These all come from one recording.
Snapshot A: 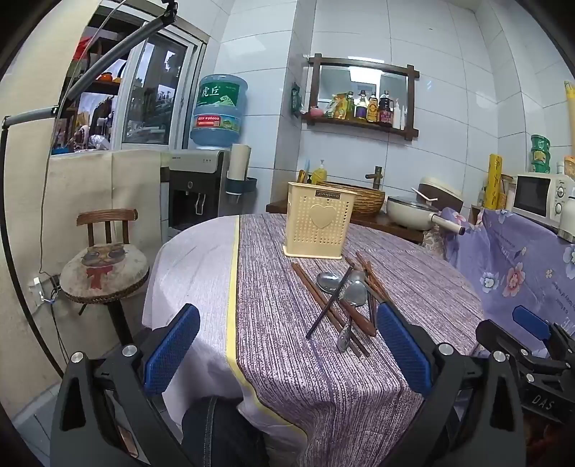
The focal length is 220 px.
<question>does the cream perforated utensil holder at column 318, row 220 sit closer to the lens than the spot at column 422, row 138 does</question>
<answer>yes</answer>
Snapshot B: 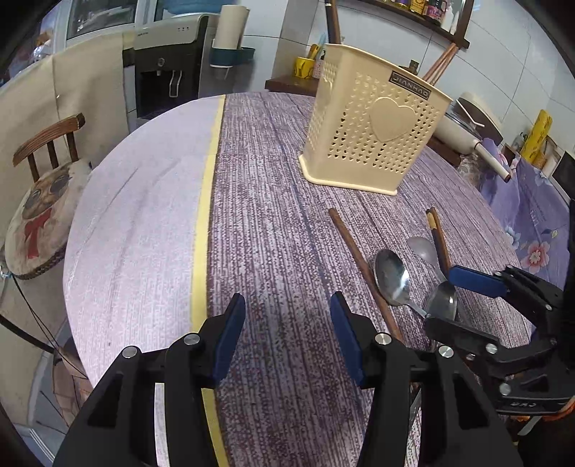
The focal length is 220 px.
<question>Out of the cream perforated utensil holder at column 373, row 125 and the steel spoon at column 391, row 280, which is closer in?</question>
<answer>the steel spoon</answer>
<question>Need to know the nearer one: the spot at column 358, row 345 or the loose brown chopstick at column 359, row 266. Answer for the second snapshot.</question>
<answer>the spot at column 358, row 345</answer>
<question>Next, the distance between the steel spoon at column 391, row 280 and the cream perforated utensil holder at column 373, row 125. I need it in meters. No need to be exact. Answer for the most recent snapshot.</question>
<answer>0.15 m</answer>
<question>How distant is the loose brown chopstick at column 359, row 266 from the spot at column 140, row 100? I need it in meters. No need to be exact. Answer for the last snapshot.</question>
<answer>0.94 m</answer>
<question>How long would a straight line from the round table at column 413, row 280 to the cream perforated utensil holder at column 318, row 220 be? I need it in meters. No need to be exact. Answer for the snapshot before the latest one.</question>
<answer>0.25 m</answer>
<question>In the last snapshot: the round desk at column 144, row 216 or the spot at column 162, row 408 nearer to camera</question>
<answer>the spot at column 162, row 408</answer>
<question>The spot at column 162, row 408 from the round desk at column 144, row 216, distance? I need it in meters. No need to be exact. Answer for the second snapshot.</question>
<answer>0.15 m</answer>
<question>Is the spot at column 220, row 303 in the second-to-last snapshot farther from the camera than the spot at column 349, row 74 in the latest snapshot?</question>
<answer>yes</answer>
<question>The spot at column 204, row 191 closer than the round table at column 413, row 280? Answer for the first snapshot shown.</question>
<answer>no</answer>
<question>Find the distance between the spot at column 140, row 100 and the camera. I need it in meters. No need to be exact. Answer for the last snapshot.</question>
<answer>0.58 m</answer>
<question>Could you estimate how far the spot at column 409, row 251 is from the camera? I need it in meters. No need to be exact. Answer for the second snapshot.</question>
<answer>0.20 m</answer>
